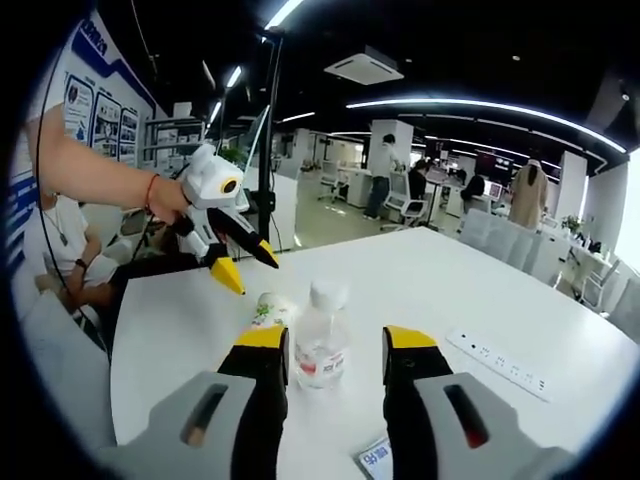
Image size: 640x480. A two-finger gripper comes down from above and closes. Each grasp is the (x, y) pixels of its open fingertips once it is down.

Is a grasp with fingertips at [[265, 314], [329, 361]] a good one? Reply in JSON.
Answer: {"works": false, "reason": "misses"}

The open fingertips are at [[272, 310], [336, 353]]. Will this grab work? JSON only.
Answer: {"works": false, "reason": "misses"}

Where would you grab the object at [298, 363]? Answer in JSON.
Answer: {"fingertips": [[287, 310], [360, 317]]}

